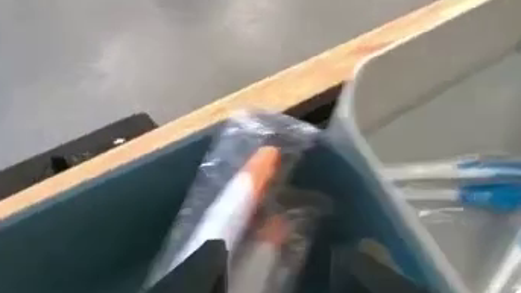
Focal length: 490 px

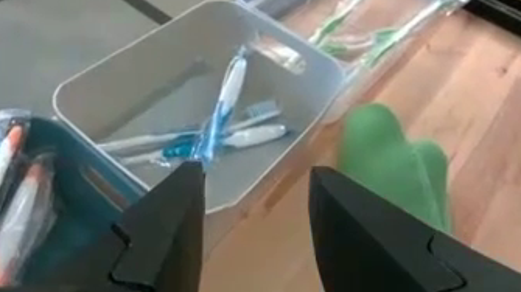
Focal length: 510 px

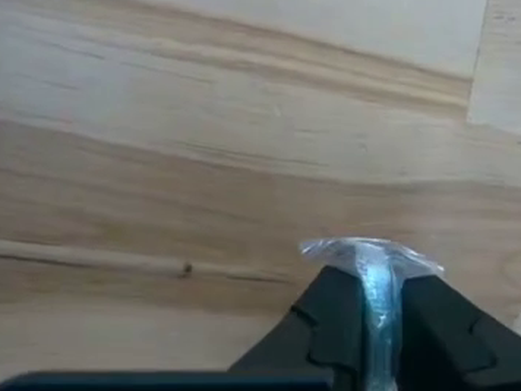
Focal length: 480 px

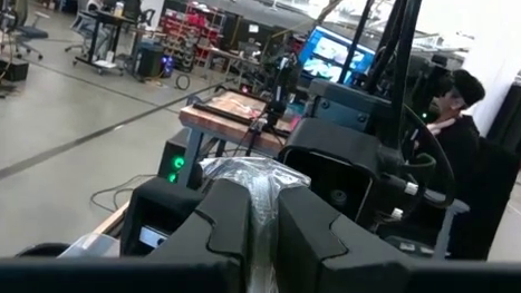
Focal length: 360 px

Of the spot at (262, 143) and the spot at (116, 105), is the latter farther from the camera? Yes
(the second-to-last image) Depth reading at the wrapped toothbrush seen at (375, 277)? Roughly 0.089 metres.
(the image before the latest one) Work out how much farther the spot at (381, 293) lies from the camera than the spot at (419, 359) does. It's 0.020 metres deeper.
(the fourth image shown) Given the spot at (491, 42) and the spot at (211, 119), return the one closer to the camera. It's the spot at (211, 119).
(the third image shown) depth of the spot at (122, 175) 0.107 metres.
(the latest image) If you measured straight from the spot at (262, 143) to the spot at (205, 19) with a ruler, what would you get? I get 4.578 metres.
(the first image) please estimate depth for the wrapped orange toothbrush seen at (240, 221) Somewhere near 0.142 metres.
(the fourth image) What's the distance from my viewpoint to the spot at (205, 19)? That's 5.644 metres.
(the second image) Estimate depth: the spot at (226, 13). About 0.435 metres from the camera.
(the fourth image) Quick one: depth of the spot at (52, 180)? Roughly 2.315 metres from the viewpoint.
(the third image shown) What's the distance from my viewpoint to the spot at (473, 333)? Its depth is about 0.063 metres.
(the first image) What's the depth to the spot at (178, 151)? Roughly 0.143 metres from the viewpoint.
